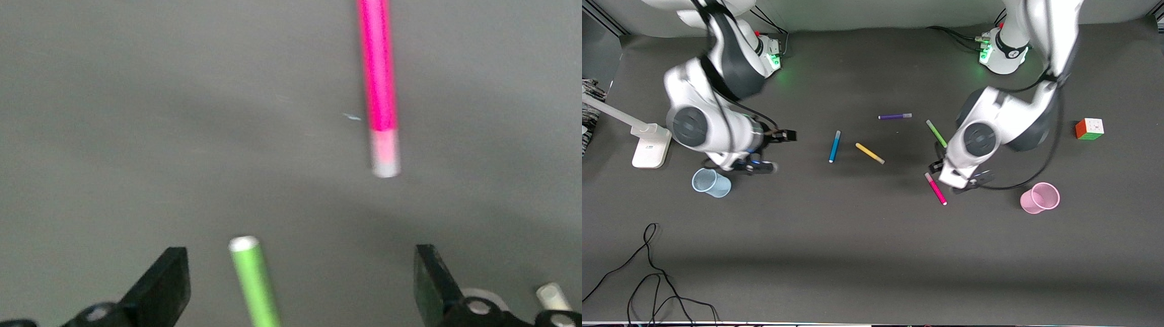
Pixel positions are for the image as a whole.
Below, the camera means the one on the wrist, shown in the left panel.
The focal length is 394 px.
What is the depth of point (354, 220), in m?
0.306
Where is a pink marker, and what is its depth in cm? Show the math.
Location: (377, 74)
Edges: (364, 79), (393, 76)
Apparent size = sqrt((393 - 364)^2 + (79 - 76)^2) = 29 px
Real size ≈ 1.9 cm
Distance from the camera = focal length * real size / apparent size = 394 * 1.9 / 29 = 25.8 cm
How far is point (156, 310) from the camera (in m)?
0.123
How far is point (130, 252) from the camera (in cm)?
34.5
